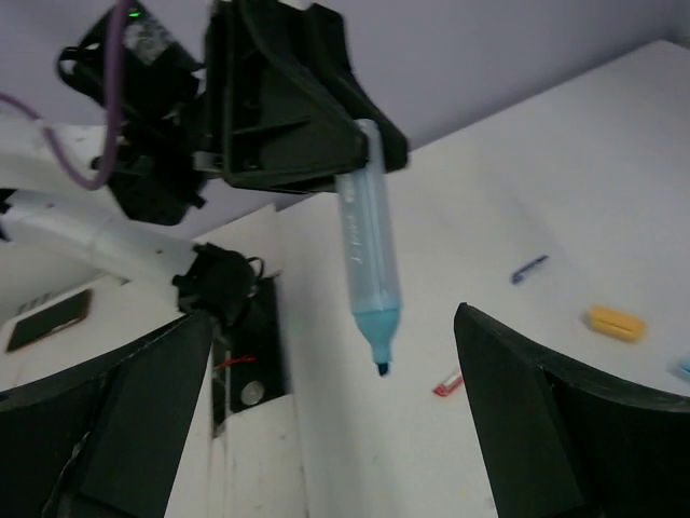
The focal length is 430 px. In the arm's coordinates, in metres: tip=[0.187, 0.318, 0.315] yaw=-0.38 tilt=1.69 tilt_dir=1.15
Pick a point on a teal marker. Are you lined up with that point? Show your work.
Teal marker: pixel (364, 213)
Where the gripper would land if it went straight down: below the image
Gap right in the image ≈ 0.017 m
Gap up in the image ≈ 0.040 m
Image right, in the arm's axes = (cos(yaw), sin(yaw)) = (cos(-0.38), sin(-0.38)) = (0.929, -0.371)
Image up, in the arm's axes = (-sin(yaw), cos(yaw)) = (0.371, 0.929)
Move = gap right × image right + gap up × image up = 0.017 × (0.929, -0.371) + 0.040 × (0.371, 0.929) = (0.031, 0.031) m
Target = tip + move = (0.187, 0.318) + (0.031, 0.031) = (0.218, 0.349) m
Distance to move = √(0.031² + 0.031²) = 0.044 m
Lined up (within 0.02 m)? 0.044 ≥ 0.02, so no
